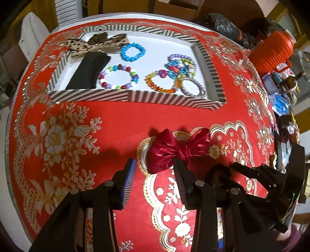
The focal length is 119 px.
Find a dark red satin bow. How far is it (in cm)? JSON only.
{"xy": [178, 147], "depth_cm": 16.6}
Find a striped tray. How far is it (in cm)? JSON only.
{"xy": [127, 96], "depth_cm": 17.1}
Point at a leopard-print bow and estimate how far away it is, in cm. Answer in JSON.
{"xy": [93, 46], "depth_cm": 18.7}
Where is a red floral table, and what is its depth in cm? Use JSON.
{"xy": [120, 122], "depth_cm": 17.9}
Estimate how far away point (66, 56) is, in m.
0.156
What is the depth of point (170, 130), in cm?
19.4
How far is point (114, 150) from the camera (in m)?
0.165
